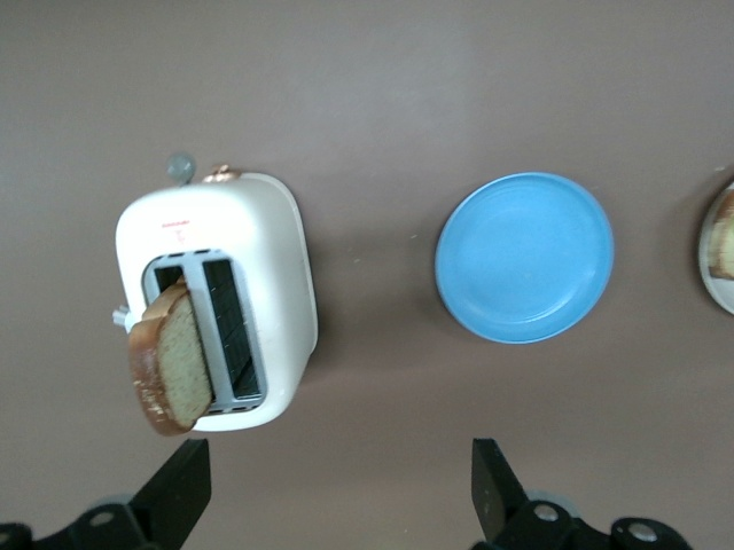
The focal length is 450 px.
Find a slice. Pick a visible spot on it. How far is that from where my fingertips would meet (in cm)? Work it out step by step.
Where the fingertips would meet: at (342, 447), depth ≈ 16.4 cm
Slice: at (172, 384), depth ≈ 33.4 cm
Ahead = object depth - fingertip depth = 33.4 - 16.4 = 17.0 cm
Right of the fingertips ≈ -13.9 cm
Down from the fingertips ≈ 1.7 cm
Total distance = sqrt(ahead^2 + right^2 + down^2) = sqrt(17.0^2 + (-13.9)^2 + 1.7^2) = 22.0 cm
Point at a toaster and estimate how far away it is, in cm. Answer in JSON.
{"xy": [227, 235], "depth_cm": 36.0}
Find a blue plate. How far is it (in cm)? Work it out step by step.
Location: (525, 251)
Edges: (436, 258), (613, 258)
Apparent span = 613 - 436 = 177 px
Real span ≈ 20.0 cm
Depth = focal length * real span / apparent span = 450 * 20.0 / 177 = 50.8 cm
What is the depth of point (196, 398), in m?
0.37
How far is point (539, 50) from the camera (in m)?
0.47
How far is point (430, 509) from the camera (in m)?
0.62
